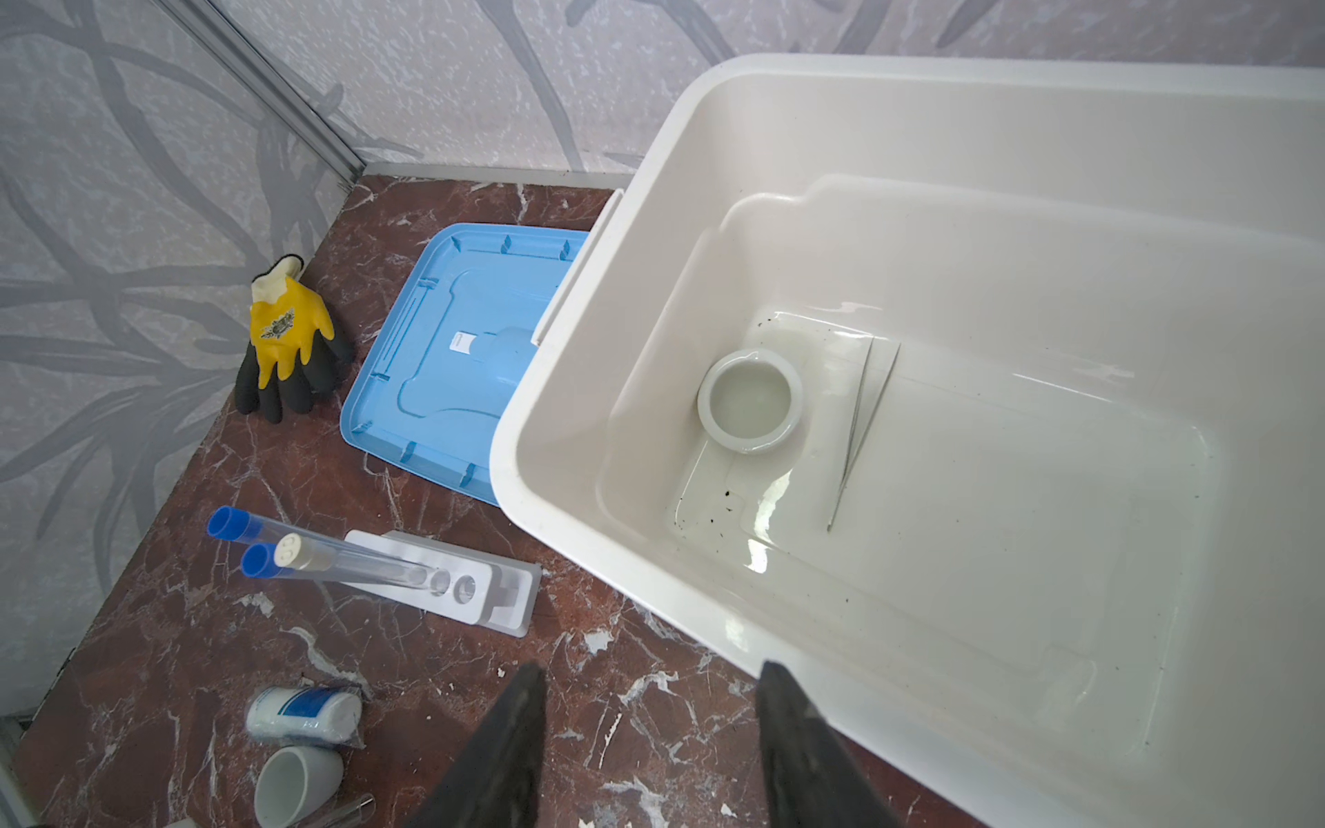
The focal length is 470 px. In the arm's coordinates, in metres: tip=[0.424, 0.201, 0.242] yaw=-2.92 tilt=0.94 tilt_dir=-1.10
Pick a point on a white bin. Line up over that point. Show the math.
White bin: pixel (1005, 83)
Where the gripper would land: (758, 659)
Gap right in the picture ≈ 0.135 m
Gap up in the picture ≈ 0.192 m
Picture right, in the arm's axes = (cos(yaw), sin(yaw)) = (cos(-2.92), sin(-2.92)) = (-0.976, -0.220)
Picture up, in the arm's axes = (-sin(yaw), cos(yaw)) = (0.220, -0.976)
Move = gap right · picture right + gap up · picture up = 0.135 · (-0.976, -0.220) + 0.192 · (0.220, -0.976) = (-0.090, -0.217) m
Target = tip + move = (0.424, 0.201) + (-0.090, -0.217) = (0.334, -0.016) m
Length of the move = √((-0.090)² + (-0.217)²) = 0.235 m
Lined up before moving (within 0.02 m)? 0.235 ≥ 0.02, so no
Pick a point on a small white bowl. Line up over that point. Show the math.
Small white bowl: pixel (751, 401)
Where the gripper would land: (758, 659)
Gap right in the picture ≈ 0.014 m
Gap up in the picture ≈ 0.161 m
Picture right, in the arm's axes = (cos(yaw), sin(yaw)) = (cos(-2.92), sin(-2.92)) = (-0.976, -0.220)
Picture up, in the arm's axes = (-sin(yaw), cos(yaw)) = (0.220, -0.976)
Move = gap right · picture right + gap up · picture up = 0.014 · (-0.976, -0.220) + 0.161 · (0.220, -0.976) = (0.022, -0.160) m
Target = tip + move = (0.424, 0.201) + (0.022, -0.160) = (0.446, 0.041) m
Length of the move = √(0.022² + (-0.160)²) = 0.162 m
Lined up before moving (within 0.02 m)? 0.162 ≥ 0.02, so no
